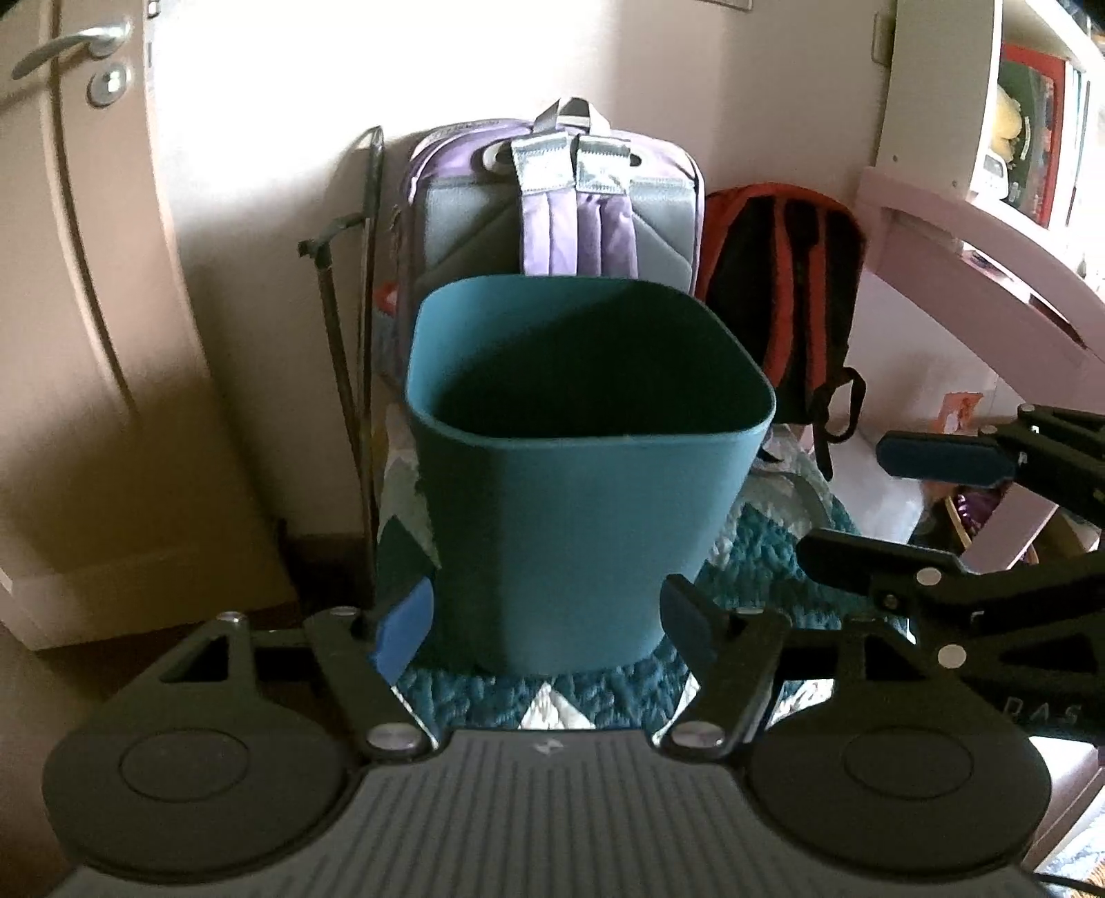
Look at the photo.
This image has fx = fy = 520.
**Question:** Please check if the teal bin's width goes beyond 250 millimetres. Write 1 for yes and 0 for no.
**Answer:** 0

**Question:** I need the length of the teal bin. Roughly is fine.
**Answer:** around 345 millimetres

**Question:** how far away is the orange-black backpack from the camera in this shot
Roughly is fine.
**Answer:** around 605 millimetres

